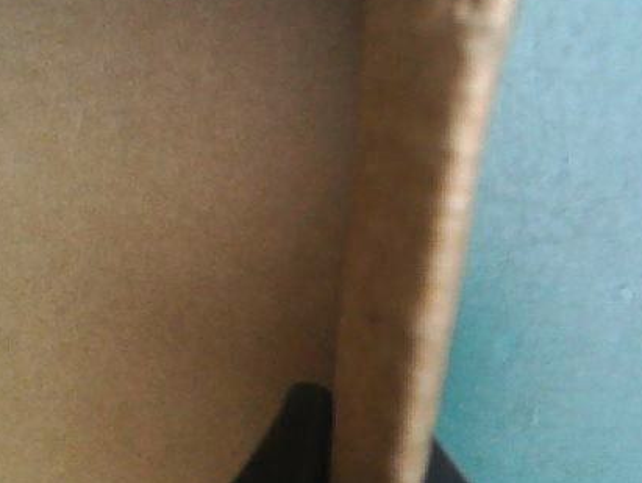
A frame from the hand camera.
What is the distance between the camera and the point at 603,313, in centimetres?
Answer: 21.3 centimetres.
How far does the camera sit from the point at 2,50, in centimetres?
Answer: 17.4 centimetres.
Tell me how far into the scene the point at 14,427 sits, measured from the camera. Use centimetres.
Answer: 19.3 centimetres.
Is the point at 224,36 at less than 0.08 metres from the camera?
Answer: No.
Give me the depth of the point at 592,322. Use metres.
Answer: 0.213 metres.
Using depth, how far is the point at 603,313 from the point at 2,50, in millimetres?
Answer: 166 millimetres.
